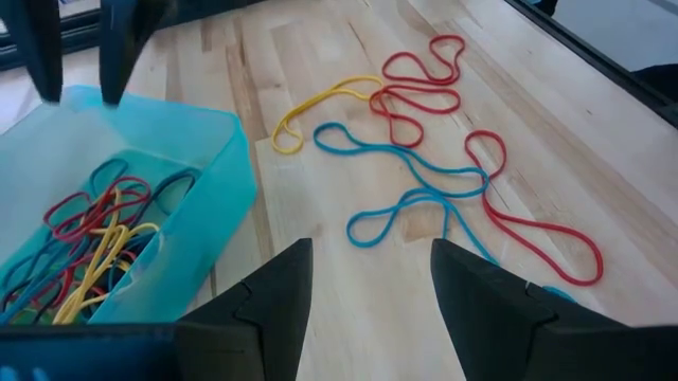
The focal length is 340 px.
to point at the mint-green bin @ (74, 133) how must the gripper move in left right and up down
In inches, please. left: 9.6; up: 0.1
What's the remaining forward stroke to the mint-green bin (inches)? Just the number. 7.8
